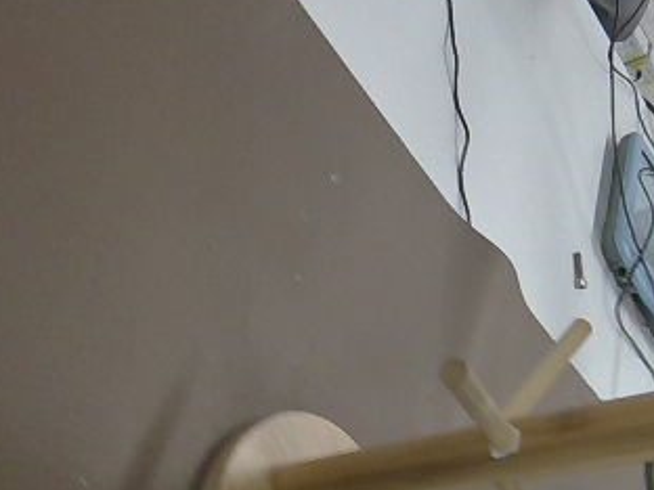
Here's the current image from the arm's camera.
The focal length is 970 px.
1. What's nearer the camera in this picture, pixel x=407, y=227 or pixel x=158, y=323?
pixel x=158, y=323
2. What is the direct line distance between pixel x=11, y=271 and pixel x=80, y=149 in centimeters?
6.5
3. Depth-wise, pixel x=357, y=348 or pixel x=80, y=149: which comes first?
pixel x=80, y=149
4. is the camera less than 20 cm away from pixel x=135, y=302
No.
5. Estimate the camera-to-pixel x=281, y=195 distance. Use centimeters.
52.8
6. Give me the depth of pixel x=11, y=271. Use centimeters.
38.0
